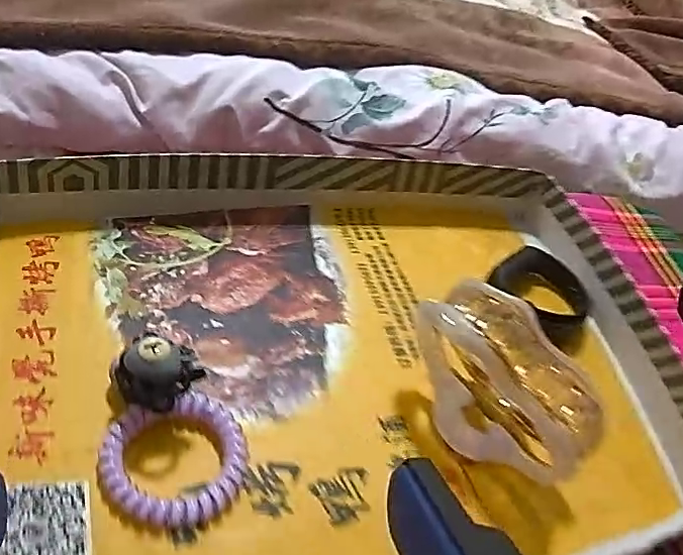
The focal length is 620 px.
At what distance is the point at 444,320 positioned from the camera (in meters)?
0.233

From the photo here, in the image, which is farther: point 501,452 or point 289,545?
point 501,452

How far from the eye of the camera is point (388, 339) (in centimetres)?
28.1

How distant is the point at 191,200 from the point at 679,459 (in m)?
0.284

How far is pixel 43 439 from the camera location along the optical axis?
0.667ft

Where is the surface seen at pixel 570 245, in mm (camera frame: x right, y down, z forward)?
(138, -19, 355)

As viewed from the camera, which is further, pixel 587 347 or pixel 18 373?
pixel 587 347

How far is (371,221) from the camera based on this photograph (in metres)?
0.347

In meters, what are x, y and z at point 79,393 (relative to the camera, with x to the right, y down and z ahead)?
(-0.100, 0.045, 0.222)

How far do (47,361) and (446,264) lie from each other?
0.208 m

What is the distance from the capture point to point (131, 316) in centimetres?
25.5

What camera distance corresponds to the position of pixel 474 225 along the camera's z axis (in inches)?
14.53

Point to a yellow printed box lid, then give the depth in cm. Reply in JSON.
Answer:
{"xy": [644, 393], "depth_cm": 29.6}

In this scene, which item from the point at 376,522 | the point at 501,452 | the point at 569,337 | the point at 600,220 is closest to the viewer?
the point at 376,522

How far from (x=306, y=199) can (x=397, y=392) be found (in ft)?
0.410

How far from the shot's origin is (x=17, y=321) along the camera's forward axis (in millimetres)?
239

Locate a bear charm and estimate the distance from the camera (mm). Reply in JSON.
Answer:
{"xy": [174, 453], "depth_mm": 213}

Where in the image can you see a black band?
(543,290)

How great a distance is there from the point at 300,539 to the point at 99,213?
0.628ft

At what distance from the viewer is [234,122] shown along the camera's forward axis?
1.804ft
